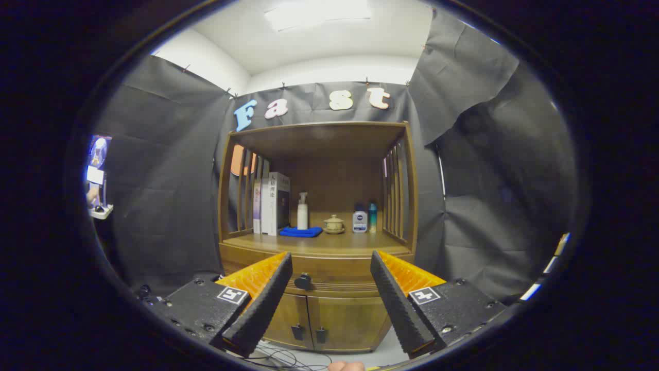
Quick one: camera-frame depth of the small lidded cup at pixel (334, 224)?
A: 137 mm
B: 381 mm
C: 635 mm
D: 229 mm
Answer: C
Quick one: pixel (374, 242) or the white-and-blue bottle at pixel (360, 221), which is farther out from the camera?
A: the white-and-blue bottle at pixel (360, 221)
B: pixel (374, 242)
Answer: A
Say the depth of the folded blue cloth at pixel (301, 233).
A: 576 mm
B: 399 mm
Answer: A
